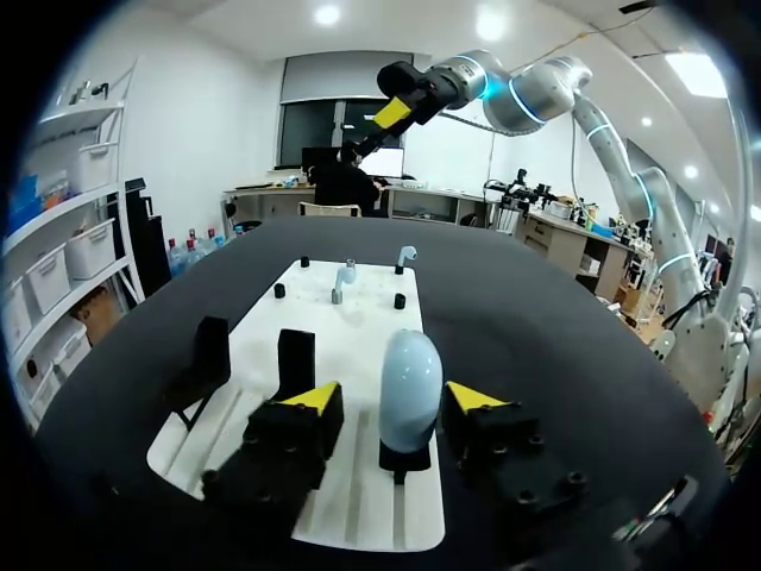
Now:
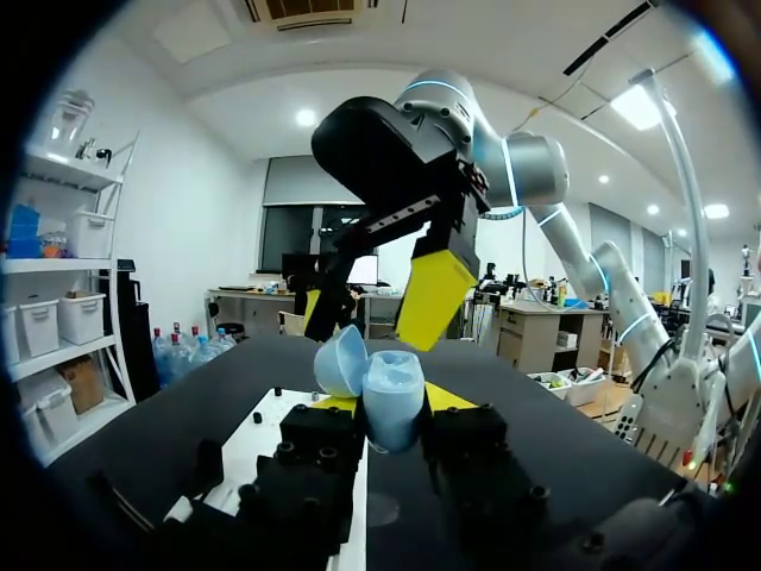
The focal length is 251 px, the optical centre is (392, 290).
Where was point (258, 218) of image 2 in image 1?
[275, 116]
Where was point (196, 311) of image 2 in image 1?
[212, 214]
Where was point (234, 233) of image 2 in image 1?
[250, 134]
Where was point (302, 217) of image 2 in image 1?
[323, 111]
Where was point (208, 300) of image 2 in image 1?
[224, 202]
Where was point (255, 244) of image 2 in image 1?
[272, 142]
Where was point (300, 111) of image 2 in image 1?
[321, 10]
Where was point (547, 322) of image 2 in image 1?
[574, 241]
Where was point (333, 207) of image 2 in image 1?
[357, 101]
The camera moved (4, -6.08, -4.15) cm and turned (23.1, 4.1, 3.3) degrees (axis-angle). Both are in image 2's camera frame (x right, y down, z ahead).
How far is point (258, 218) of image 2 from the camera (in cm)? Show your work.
Same point in image 1: (275, 116)
Lens distortion: too large to triangulate
Estimated depth ≈ 279.0 cm
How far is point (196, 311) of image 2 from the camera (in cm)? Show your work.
Same point in image 1: (212, 214)
Lens distortion: too large to triangulate
Estimated depth ≈ 197.7 cm
